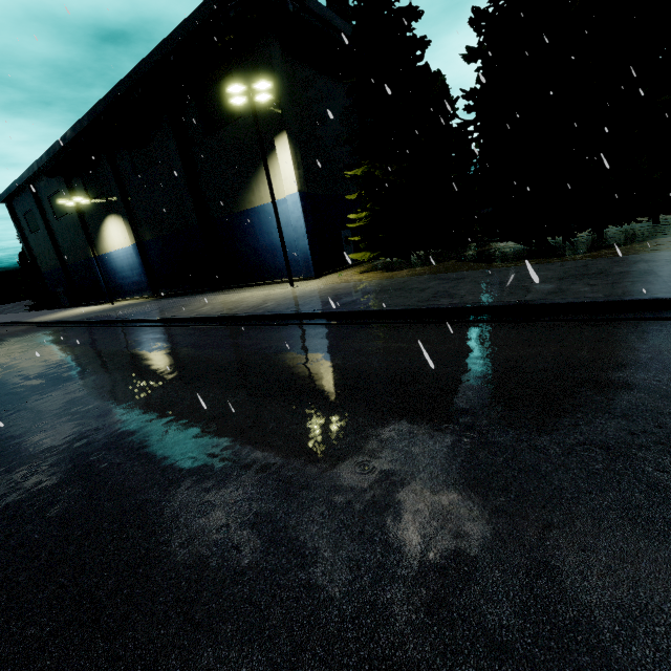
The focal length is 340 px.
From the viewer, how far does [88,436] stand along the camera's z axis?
5391mm

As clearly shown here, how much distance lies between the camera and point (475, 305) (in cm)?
760

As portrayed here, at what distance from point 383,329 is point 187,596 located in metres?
6.43

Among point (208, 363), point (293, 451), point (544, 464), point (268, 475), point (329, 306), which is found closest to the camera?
point (544, 464)

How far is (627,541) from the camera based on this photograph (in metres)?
2.26

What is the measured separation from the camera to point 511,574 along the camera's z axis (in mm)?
2195

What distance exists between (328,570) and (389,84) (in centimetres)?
2200

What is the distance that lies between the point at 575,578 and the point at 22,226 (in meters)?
65.9

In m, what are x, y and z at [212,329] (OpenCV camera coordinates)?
(-4.44, -0.21, 12.10)

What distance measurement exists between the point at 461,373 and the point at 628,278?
5.55m

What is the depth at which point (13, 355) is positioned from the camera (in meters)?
14.6

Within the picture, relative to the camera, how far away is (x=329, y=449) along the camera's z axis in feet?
12.7

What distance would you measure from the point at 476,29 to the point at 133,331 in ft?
66.7

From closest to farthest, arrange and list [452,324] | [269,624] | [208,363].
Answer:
[269,624], [452,324], [208,363]

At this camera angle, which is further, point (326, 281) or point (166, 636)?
point (326, 281)

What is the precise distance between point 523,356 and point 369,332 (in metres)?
3.56

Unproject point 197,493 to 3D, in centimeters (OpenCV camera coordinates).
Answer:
(-146, 167, 355)

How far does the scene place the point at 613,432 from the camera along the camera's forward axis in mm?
3281

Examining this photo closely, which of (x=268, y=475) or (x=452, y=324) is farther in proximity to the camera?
(x=452, y=324)

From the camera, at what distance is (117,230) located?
33.3m

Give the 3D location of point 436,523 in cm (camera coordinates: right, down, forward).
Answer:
(80, 149, 266)

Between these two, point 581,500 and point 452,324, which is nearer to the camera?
point 581,500

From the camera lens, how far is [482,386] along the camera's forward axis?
462 cm
